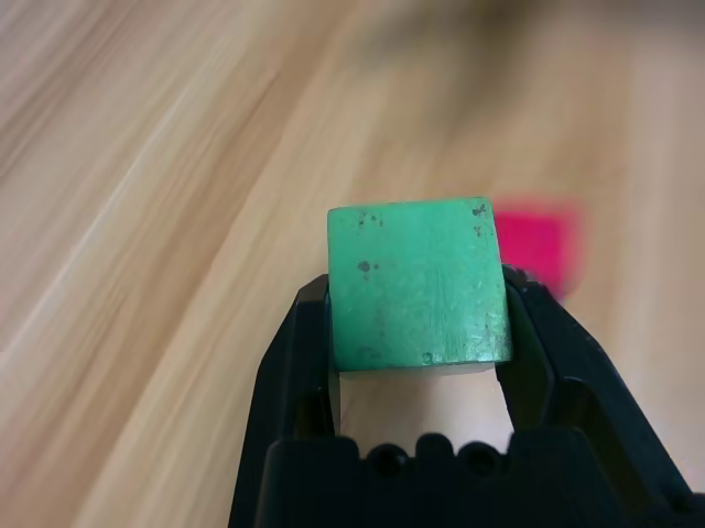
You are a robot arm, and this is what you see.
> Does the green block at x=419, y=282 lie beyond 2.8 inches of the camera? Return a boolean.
true
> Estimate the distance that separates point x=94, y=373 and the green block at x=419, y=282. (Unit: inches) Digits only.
7.9
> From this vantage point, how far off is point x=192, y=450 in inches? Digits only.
8.0
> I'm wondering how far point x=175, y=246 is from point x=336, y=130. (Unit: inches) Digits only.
4.9
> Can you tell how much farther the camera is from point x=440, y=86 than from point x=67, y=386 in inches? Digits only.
2.8
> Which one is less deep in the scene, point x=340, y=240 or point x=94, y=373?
point x=340, y=240
